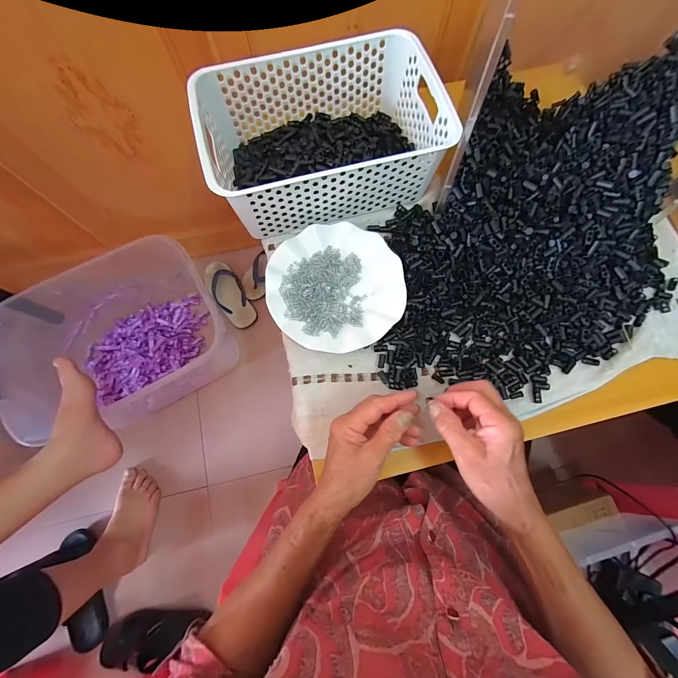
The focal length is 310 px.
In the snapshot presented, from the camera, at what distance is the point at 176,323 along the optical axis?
90.3 cm

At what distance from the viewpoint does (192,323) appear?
915 mm

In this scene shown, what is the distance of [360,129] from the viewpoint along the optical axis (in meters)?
0.49

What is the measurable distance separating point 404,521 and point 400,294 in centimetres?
27.6

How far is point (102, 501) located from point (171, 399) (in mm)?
334

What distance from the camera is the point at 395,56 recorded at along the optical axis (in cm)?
43.7

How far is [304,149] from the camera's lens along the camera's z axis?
429mm

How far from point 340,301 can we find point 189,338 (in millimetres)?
647

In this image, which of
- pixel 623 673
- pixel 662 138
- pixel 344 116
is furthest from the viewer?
pixel 344 116

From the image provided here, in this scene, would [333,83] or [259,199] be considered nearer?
[259,199]

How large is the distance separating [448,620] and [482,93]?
0.48 m

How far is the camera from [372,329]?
40.9 centimetres

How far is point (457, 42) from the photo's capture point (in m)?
0.53

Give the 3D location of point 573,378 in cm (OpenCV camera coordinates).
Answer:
(30.5, 5.1, 40.1)

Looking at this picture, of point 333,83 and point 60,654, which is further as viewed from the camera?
point 60,654

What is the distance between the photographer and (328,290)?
42.5 cm

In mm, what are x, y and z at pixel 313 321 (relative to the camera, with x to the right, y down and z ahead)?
(-34, -23, 413)

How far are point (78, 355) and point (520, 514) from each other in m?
1.14

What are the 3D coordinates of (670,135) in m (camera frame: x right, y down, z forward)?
(0.393, -0.241, 0.366)

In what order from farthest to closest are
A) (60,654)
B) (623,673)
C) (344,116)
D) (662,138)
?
1. (60,654)
2. (344,116)
3. (662,138)
4. (623,673)

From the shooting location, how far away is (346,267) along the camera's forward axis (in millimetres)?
437

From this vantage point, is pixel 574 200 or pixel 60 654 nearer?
pixel 574 200

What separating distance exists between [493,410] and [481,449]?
39 millimetres
